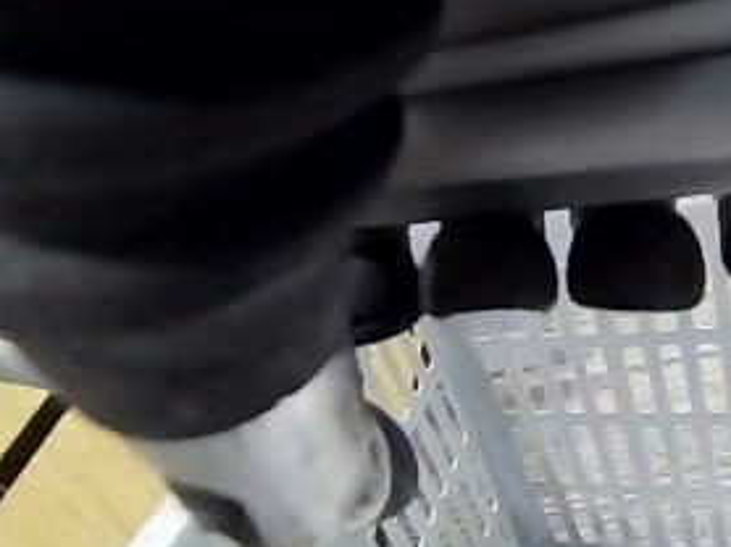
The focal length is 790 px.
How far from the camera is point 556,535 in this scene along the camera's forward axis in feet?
1.195

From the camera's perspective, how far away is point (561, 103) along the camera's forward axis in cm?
7.7

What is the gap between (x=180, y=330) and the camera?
0.065 m

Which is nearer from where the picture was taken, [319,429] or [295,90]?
[295,90]

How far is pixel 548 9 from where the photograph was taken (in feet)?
0.234

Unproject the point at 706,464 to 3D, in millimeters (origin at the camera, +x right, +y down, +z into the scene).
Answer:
(143, 80, 315)

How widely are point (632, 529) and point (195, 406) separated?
1.073ft

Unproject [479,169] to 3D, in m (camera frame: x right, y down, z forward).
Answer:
(0.012, -0.011, 0.082)

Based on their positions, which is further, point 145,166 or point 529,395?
point 529,395

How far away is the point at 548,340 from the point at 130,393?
0.259 meters

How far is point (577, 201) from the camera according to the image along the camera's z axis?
0.084m

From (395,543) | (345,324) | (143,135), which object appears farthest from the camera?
(395,543)

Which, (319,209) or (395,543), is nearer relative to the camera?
(319,209)

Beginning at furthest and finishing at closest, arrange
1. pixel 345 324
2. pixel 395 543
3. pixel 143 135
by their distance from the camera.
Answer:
1. pixel 395 543
2. pixel 345 324
3. pixel 143 135

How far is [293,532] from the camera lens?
87 millimetres

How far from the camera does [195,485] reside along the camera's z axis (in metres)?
0.082

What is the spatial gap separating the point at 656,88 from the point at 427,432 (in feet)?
0.838

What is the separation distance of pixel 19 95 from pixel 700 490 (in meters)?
0.333

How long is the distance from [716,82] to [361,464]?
0.054 metres

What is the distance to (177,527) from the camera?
0.210m

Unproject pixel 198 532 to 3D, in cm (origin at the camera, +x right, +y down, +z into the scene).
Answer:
(-4.3, 6.8, 21.3)

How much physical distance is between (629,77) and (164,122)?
0.045m

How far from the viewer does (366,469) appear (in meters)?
0.089
